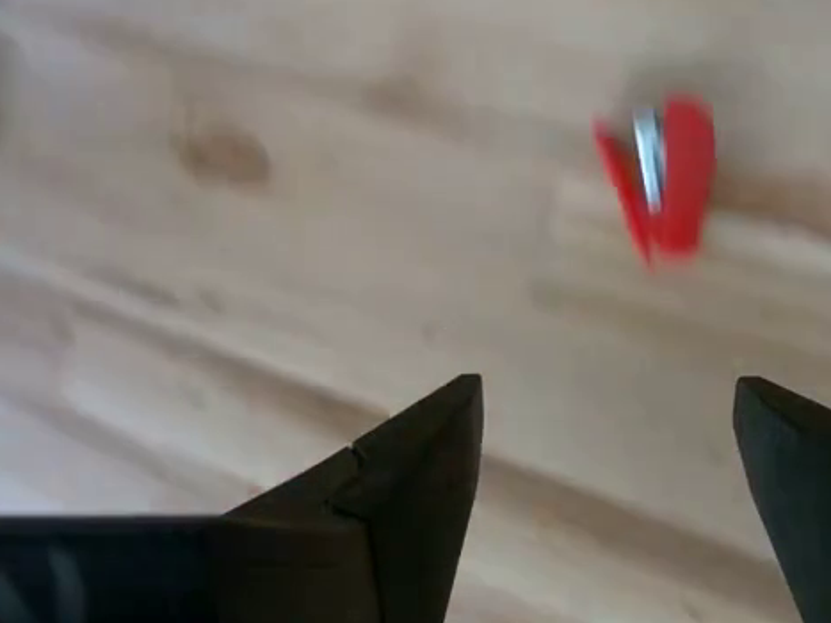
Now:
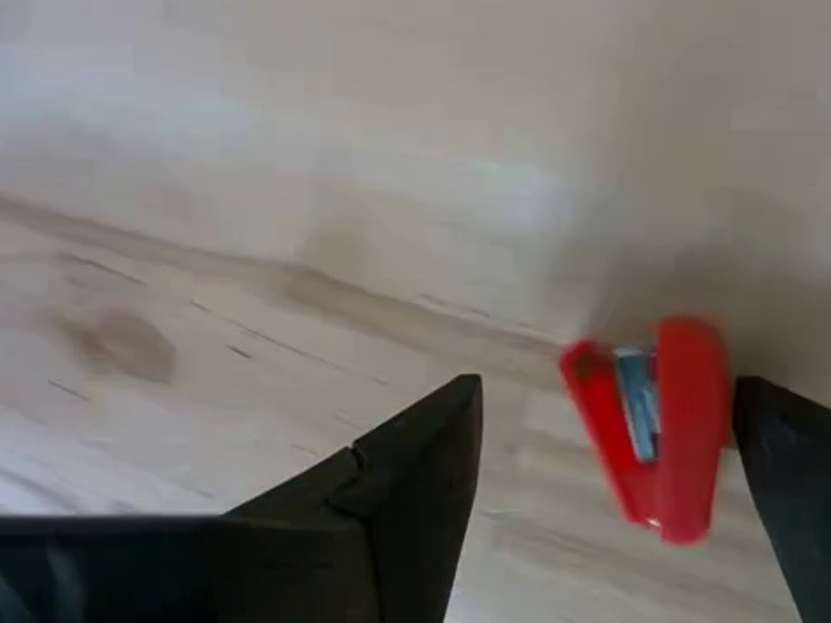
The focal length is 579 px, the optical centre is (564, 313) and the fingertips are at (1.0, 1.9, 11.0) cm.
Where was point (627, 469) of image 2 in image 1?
[642, 208]
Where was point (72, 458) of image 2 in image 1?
[177, 262]
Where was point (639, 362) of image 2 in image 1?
[654, 120]
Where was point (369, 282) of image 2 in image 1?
[439, 90]
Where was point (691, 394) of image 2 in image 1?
[686, 164]
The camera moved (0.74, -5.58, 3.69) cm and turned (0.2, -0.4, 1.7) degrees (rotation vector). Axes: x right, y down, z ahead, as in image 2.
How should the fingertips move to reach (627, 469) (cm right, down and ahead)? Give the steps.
Match in image 1: (642, 208)
Lens distortion: small
With the camera's turn undone = (642, 208) rotated by (-0.2, 0.4, -1.7) degrees = (643, 208)
Shift in y = 208 − 469 = -261 px
Pixels from centre = 208 − 313 = -105 px
Depth = (focal length × move down − pixels from centre × move ahead) / shift = (579 × (-5.58) − (-105) × 3.69) / (-261) = (-3230.82 − (-387.45)) / (-261) = -2843.37 / (-261) = 10.9 cm
Right of the camera = (x − centre x) × depth / focal length = (627 − 564) × 10.9 / 579 = 1.2 cm
Down from the camera = (y − centre y) × depth / focal length = (469 − 313) × 10.9 / 579 = 2.9 cm
From the fingertips = (right, down, depth) − fingertips = (1.2, 2.9, 10.9) − (1.0, 1.9, 11.0) = (0.2, 1.0, -0.1) cm
If I closed now, would that point be between the fingertips? yes
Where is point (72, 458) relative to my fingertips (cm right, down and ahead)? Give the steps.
Match in image 1: (177, 262)
Lens distortion: small
With the camera's turn undone = (177, 262) rotated by (-0.2, 0.4, -1.7) degrees = (182, 276)
Shift in y = 276 − 458 = -182 px
Pixels from centre = 276 − 313 = -37 px
Depth = (focal length × move down − pixels from centre × move ahead) / shift = (579 × (-5.58) − (-37) × 3.69) / (-182) = (-3230.82 − (-136.53)) / (-182) = -3094.29 / (-182) = 17.0 cm
Right of the camera ≈ -14.7 cm
Down from the camera ≈ 4.3 cm
From the fingertips = (right, down, depth) − fingertips = (-14.7, 4.3, 17.0) − (1.0, 1.9, 11.0) = (-15.7, 2.4, 6.0) cm
If I closed now, would that point be between the fingertips? no
